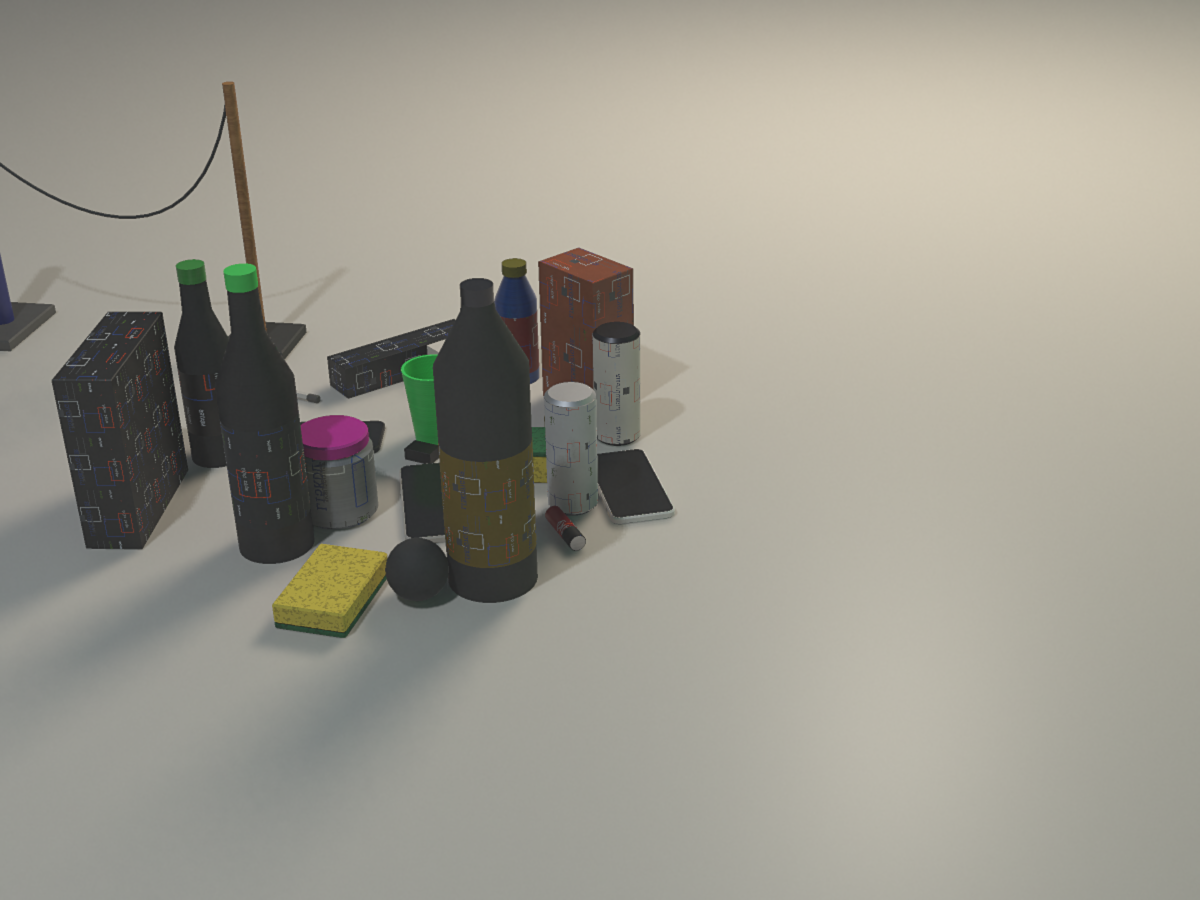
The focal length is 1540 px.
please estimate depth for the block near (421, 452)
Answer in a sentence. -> The depth is 1.72 m.
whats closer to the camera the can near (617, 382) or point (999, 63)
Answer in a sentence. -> The closer one is the can near (617, 382).
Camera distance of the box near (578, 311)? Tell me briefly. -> 1.76 m from the camera.
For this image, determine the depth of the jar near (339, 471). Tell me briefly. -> 1.56 m from the camera.
